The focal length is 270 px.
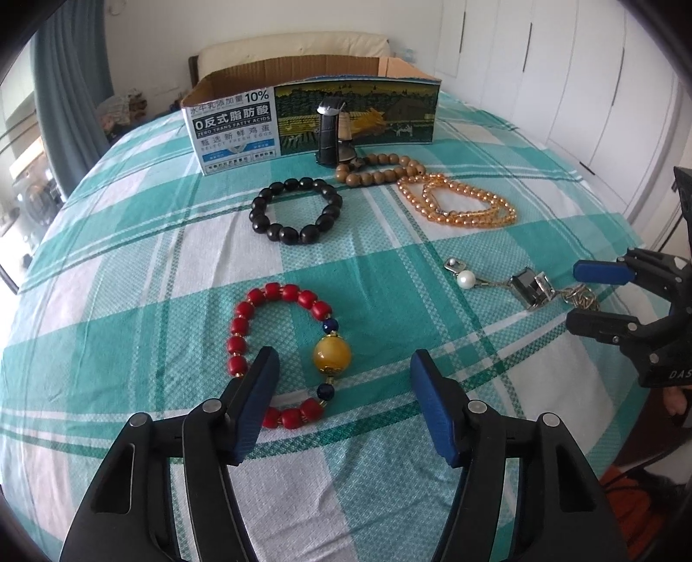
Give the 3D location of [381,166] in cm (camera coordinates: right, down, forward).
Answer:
(3.7, -11.8, 24.3)

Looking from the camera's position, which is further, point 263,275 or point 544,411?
point 263,275

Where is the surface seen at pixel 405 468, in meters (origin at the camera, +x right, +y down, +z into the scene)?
(0.026, 0.078, 0.093)

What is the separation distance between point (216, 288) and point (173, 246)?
0.07 m

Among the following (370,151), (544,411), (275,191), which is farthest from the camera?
(370,151)

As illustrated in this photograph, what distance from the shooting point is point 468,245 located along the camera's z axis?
17.7cm

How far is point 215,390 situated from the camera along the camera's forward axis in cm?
11.3

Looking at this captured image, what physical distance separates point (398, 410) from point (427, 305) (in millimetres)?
62

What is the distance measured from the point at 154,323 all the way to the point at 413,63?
311.0cm

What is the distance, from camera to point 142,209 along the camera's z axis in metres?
0.21

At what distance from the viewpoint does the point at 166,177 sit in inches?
9.63

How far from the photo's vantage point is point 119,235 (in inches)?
7.30

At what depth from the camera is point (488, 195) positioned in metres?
0.21

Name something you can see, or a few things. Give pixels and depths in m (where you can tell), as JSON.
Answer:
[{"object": "red bead bracelet", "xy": [332, 354]}, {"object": "black bead bracelet", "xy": [296, 212]}, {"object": "open cardboard box", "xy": [312, 117], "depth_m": 0.228}, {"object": "black-strap watch", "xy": [331, 134], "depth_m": 0.202}, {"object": "green-and-white checked sheet", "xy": [130, 268], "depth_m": 0.160}, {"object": "brown bead bracelet", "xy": [381, 169]}]

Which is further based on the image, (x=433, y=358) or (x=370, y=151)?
(x=370, y=151)

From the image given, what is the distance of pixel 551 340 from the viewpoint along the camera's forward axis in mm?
128

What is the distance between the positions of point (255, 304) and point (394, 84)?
25.3cm

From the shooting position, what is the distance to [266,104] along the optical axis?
0.20 meters
